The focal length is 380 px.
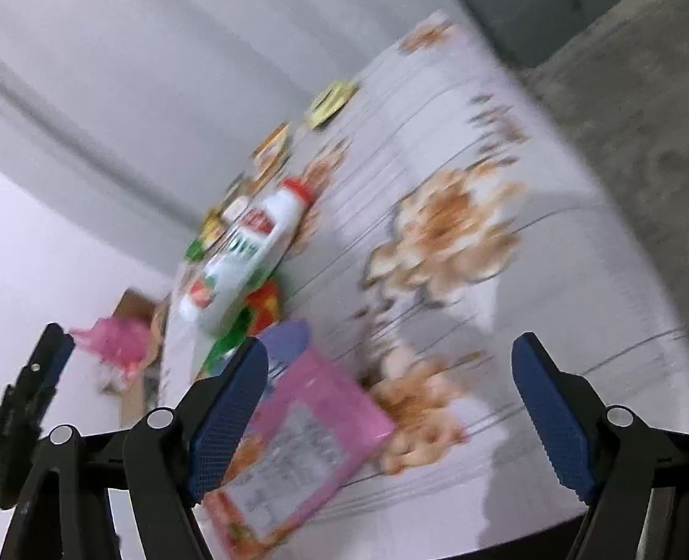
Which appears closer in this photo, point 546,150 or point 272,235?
point 546,150

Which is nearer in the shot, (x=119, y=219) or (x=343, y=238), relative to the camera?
(x=343, y=238)

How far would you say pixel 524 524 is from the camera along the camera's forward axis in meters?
0.15

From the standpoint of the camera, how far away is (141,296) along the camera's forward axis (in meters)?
1.46

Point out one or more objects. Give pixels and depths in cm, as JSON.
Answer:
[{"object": "white bottle", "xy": [244, 257], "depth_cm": 39.7}, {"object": "pink packet", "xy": [302, 449], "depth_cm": 25.7}]

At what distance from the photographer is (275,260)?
0.42 meters

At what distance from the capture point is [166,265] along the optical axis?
1.41 metres

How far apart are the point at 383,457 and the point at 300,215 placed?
289 mm

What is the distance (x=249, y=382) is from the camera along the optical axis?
105 mm

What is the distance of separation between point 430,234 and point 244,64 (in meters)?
1.04

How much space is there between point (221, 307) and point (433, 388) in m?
0.25

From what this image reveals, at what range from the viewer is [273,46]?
985mm

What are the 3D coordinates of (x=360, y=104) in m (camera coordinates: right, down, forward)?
(0.017, -0.246, 0.487)

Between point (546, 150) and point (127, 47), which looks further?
point (127, 47)

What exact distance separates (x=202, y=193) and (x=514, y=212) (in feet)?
4.33

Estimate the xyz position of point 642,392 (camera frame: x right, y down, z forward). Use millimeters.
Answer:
(146, 61, 138)

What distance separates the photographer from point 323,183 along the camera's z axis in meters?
0.46

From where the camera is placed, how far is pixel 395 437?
0.23 metres
